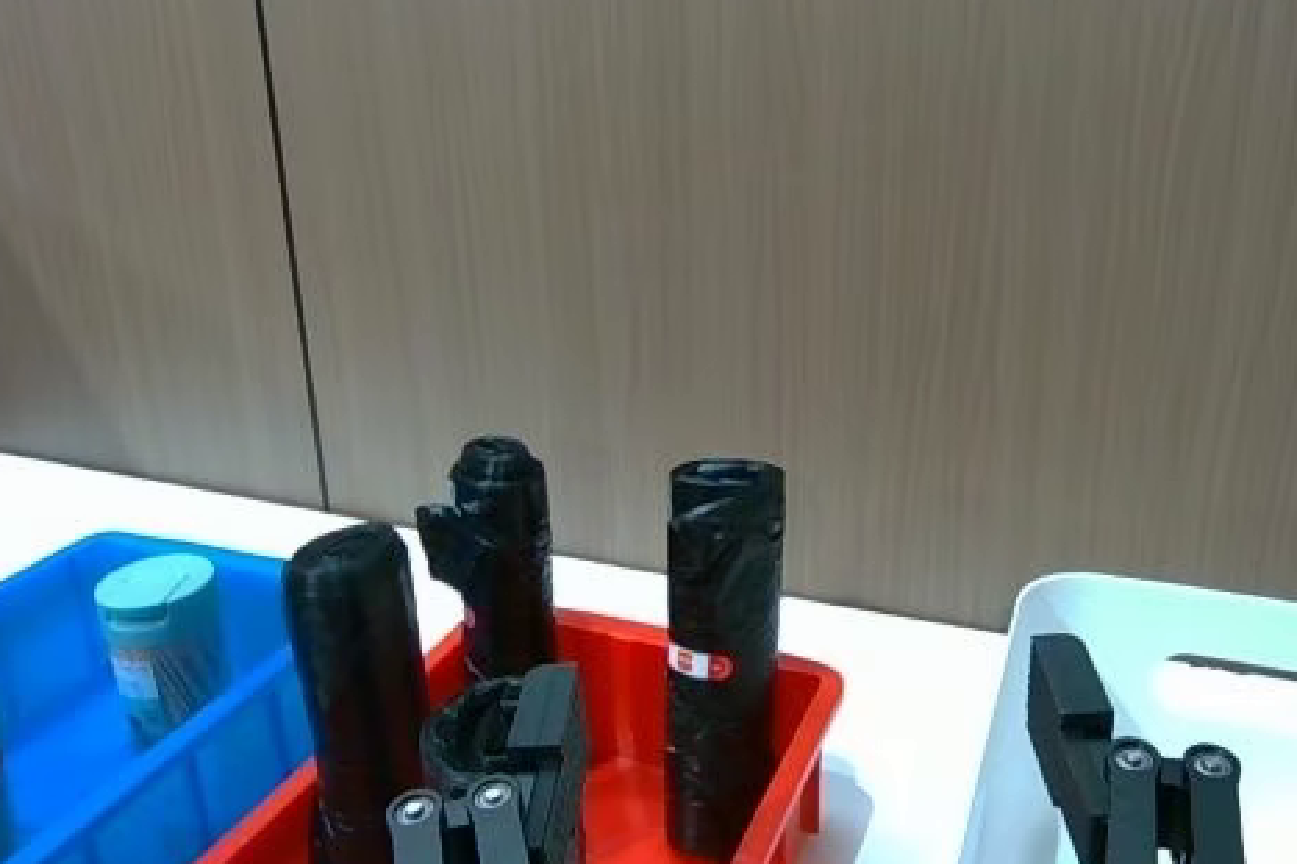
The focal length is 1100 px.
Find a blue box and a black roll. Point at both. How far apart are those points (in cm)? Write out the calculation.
Blue box: pixel (115, 812), depth ≈ 38.5 cm
Black roll: pixel (726, 504), depth ≈ 41.3 cm
Difference across the image ≈ 24.1 cm
Depth difference = 41.3 - 38.5 = 2.8 cm
Distance = √(difference across the image² + depth difference²) = √(24.1² + 2.8²) = 24.3 cm
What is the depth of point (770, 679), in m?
0.440
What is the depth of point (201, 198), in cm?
69.3
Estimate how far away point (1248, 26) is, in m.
0.490
